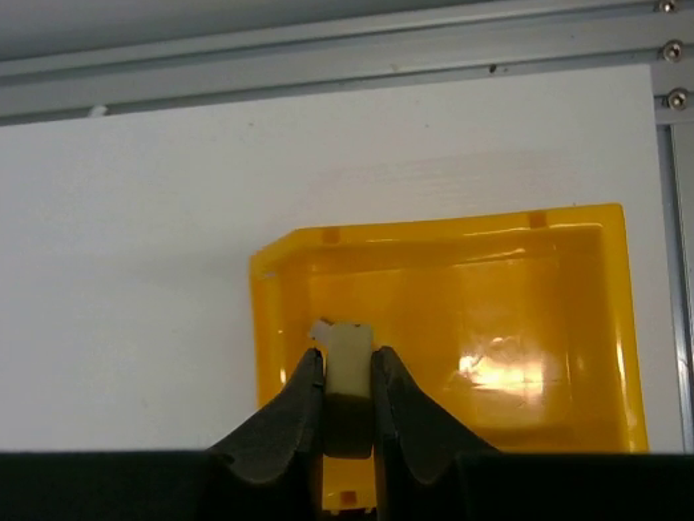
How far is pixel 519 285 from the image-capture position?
0.289 metres

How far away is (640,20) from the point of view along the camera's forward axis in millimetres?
313

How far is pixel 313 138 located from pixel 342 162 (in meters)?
0.024

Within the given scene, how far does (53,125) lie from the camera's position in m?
0.350

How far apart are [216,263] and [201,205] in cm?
3.8

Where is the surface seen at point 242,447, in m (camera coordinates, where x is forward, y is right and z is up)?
(0.079, -0.016, -0.029)

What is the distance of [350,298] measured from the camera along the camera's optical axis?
0.993 feet

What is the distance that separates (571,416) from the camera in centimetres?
27.4

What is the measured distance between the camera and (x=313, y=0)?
34.5cm

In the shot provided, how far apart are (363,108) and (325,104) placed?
0.024 metres

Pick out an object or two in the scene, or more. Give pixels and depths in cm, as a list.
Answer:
- yellow container (447, 226): 22.6 cm
- small pale cream eraser-like block (347, 342): 13.8 cm

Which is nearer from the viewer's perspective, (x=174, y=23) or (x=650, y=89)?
(x=650, y=89)

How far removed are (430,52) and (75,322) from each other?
0.280 metres

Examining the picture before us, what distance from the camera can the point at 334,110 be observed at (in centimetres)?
32.1

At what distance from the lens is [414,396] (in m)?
0.104

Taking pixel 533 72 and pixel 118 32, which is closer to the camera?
pixel 533 72

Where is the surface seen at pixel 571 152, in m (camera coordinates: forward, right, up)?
(0.296, 0.127, 0.061)

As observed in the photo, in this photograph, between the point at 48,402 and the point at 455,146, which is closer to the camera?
the point at 455,146
